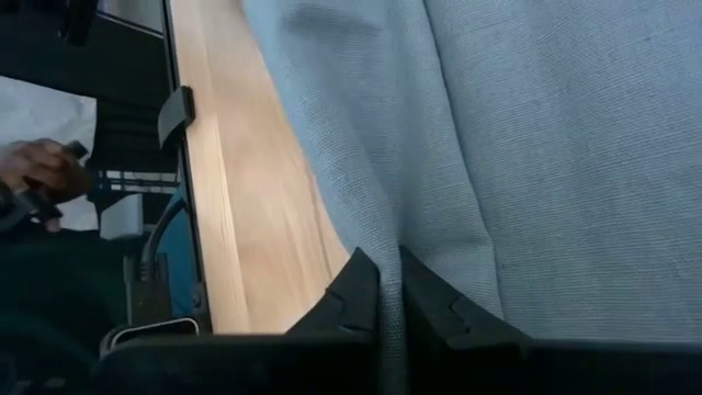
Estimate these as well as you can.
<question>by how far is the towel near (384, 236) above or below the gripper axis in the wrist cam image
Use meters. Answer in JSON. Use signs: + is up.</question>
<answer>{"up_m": 0.012}</answer>
